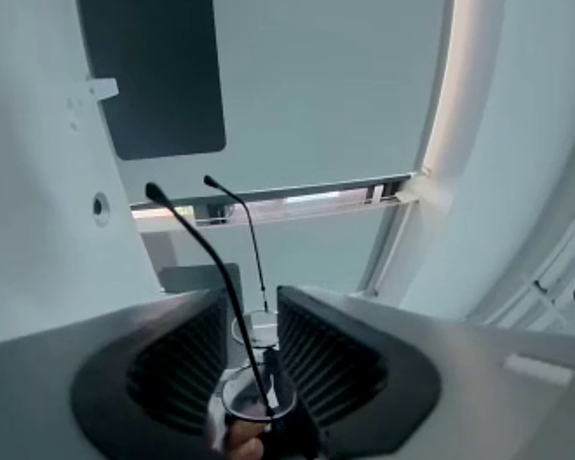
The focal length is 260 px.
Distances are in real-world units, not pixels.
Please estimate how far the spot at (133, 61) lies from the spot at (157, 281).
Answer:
around 0.608m
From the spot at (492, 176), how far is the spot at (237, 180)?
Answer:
around 0.894m
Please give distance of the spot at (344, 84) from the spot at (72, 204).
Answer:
around 0.680m
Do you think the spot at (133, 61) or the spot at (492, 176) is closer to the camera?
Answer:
the spot at (133, 61)
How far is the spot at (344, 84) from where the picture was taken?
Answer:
around 0.627m
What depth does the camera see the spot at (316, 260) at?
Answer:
around 1.156m
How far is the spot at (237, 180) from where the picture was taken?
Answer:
around 0.760m
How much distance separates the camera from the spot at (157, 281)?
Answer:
around 0.740m
